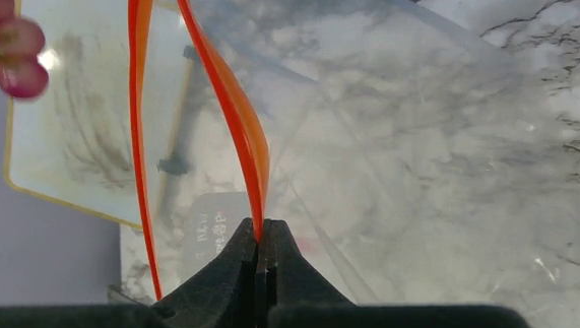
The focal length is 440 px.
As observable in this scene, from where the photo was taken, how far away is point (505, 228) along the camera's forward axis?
306mm

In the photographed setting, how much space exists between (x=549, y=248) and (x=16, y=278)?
707 millimetres

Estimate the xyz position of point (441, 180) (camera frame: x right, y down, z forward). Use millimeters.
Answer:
(115, 13, 337)

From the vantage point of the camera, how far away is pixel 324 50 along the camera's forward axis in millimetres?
410

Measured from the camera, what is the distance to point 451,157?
331 millimetres

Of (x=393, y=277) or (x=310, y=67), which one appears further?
(x=310, y=67)

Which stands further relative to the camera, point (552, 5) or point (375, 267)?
point (375, 267)

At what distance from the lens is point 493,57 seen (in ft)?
1.009

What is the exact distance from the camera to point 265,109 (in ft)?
1.539

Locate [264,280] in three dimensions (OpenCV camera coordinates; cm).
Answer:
(-0.5, 2.4, 9.2)

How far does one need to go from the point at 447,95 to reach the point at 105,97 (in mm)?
402

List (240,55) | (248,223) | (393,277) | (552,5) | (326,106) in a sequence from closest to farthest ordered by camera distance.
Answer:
(248,223), (552,5), (393,277), (326,106), (240,55)

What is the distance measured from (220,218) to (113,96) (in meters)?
0.198

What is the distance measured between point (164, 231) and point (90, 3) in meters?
0.309

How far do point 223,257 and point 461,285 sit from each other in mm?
275

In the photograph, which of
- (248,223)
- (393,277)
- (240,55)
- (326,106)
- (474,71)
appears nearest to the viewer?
(248,223)

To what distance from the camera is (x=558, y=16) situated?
279 millimetres

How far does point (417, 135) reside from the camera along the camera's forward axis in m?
0.348

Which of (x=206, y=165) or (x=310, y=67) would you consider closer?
(x=310, y=67)

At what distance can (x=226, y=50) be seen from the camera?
0.510m

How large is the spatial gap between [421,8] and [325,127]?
13.0 cm

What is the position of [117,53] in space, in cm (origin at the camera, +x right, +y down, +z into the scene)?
(-20.3, -13.0, 51.5)

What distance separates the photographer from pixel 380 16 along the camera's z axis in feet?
1.206
